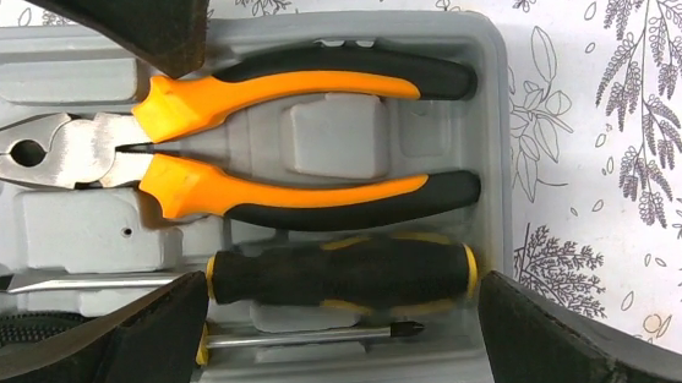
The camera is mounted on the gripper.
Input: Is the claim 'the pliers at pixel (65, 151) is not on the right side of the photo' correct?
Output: Yes.
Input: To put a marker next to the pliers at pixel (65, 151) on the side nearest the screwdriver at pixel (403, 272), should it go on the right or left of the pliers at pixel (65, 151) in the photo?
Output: Right.
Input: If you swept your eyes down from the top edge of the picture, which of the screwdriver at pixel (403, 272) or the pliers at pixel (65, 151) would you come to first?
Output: The pliers.
